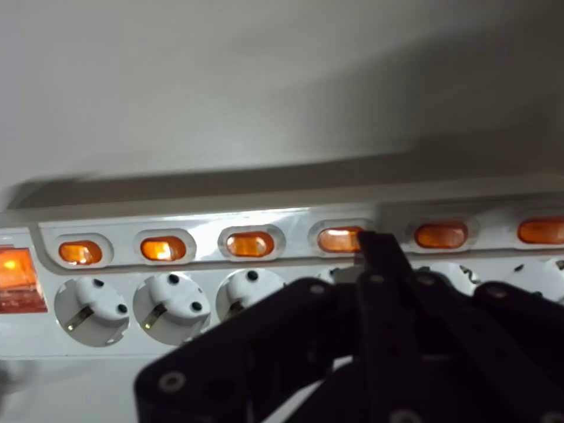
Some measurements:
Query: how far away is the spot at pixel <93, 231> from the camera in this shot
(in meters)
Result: I'd say 0.205 meters.
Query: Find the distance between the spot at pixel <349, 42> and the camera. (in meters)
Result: That's 0.198 meters.
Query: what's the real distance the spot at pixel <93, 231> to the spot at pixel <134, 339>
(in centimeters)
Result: Close to 5.8 centimeters.
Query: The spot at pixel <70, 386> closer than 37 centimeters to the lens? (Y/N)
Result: Y
